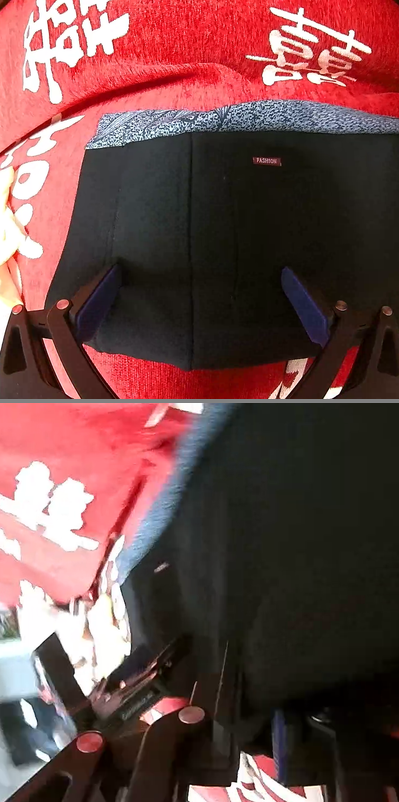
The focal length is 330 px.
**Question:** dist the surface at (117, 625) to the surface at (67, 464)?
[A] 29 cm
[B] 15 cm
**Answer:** [A] 29 cm

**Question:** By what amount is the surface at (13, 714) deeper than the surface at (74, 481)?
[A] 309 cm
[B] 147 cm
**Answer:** [A] 309 cm

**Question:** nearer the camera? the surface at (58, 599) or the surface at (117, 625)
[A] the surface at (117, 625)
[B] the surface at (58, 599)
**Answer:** [A] the surface at (117, 625)

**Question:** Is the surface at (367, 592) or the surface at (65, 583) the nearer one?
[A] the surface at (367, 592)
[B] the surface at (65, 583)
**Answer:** [A] the surface at (367, 592)

